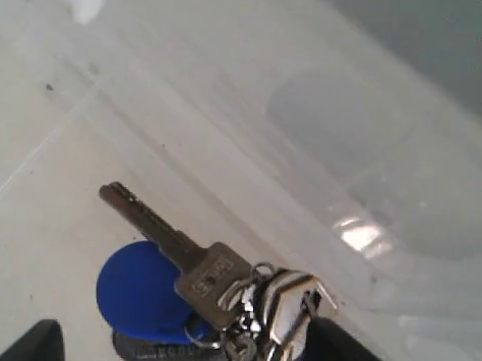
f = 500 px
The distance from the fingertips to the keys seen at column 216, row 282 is 3.4 cm.
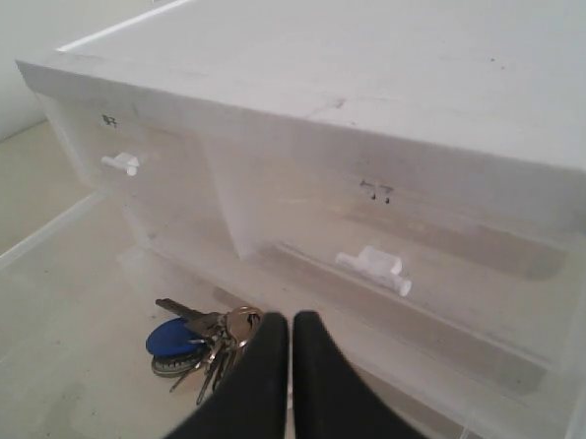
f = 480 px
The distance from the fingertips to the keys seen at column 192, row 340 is 17.2 cm.
